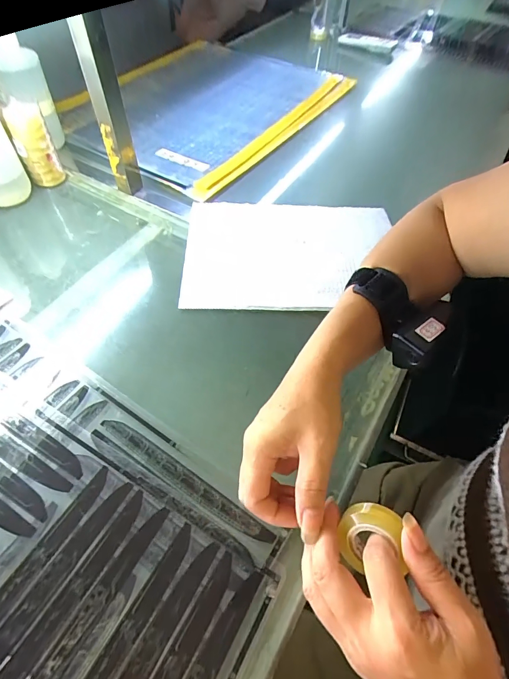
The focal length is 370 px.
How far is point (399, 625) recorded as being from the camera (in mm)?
204

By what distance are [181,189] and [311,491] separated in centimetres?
51.8

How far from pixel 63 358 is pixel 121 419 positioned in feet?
0.350

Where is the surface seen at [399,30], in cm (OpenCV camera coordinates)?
(50.4, -107.6, 127.8)

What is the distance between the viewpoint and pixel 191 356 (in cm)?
41.8

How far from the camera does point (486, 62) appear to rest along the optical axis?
1219 mm

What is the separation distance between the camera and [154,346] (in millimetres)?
423

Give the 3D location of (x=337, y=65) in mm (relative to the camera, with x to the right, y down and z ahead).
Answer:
(283, -930, 1247)

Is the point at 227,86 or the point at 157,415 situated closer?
the point at 157,415

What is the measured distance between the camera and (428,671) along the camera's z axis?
194 millimetres

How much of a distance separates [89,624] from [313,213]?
55.4 cm

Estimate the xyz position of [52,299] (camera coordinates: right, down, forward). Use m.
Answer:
(-0.253, -0.050, 0.459)

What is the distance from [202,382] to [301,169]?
0.862m

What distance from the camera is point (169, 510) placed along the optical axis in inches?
12.94

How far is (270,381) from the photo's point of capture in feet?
1.335

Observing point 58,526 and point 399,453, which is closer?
point 58,526

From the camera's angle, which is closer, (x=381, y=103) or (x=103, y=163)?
(x=103, y=163)

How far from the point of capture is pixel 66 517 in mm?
321

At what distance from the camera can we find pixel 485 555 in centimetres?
27.4

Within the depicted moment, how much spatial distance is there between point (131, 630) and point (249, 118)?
2.726ft

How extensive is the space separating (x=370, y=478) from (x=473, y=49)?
4.992ft

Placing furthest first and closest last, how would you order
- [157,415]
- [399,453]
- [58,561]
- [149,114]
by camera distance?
[399,453]
[149,114]
[157,415]
[58,561]

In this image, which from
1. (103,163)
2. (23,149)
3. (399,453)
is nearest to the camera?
(23,149)
